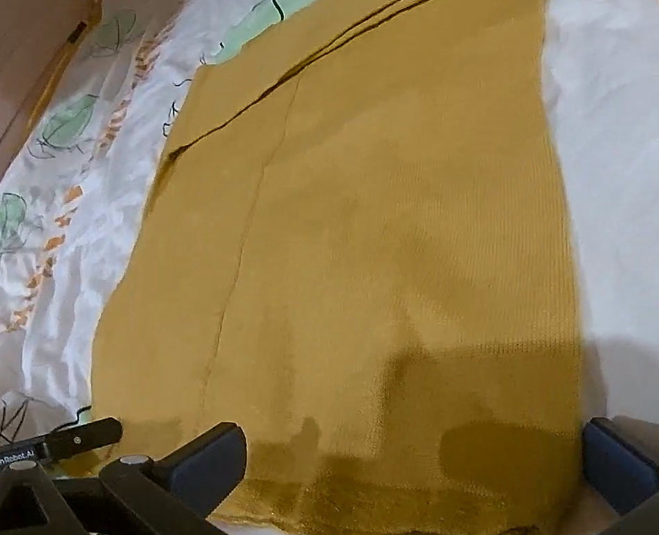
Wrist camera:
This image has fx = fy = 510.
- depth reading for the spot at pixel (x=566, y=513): 12.4 centimeters
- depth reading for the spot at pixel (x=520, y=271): 17.1 centimeters
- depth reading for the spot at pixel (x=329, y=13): 40.7 centimeters
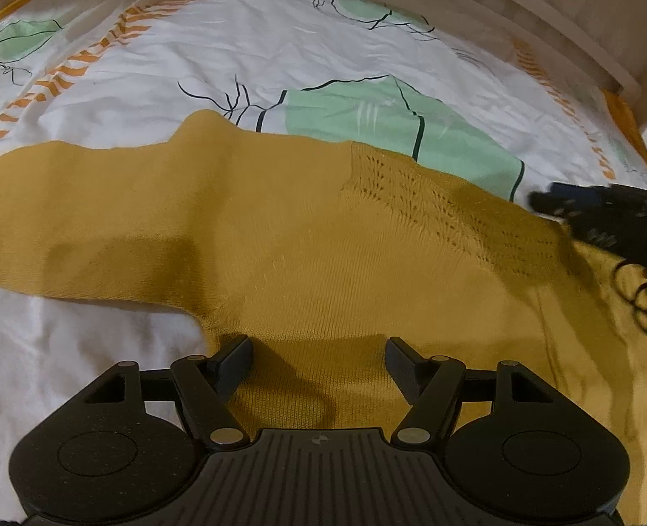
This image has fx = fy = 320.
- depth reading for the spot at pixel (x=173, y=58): 26.8 centimeters
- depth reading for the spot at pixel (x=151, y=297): 12.7 centimeters
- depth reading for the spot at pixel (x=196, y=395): 7.4 centimeters
